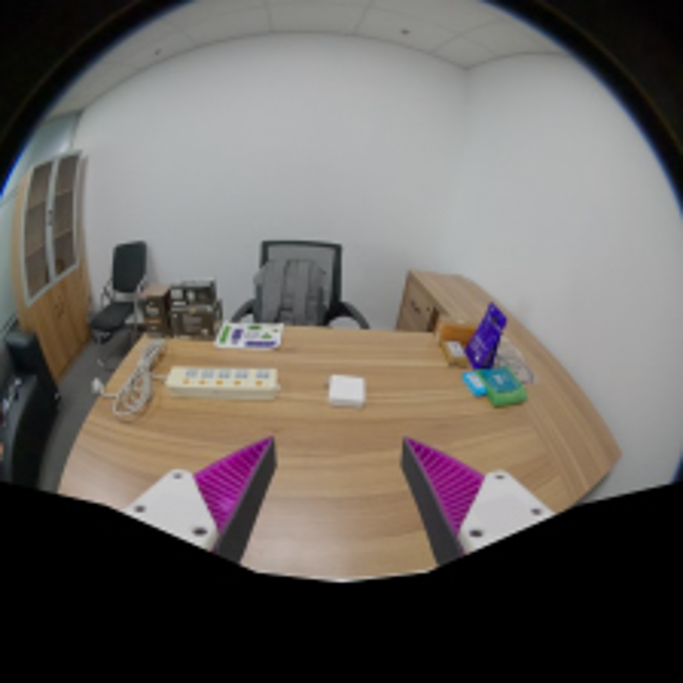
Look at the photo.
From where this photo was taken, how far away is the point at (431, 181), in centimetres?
156.2 centimetres
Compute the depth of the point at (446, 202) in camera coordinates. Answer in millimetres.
1658 millimetres
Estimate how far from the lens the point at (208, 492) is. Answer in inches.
3.5 inches
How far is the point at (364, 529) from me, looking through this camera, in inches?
13.5 inches
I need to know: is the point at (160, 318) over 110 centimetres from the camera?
no
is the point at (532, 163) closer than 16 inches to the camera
no
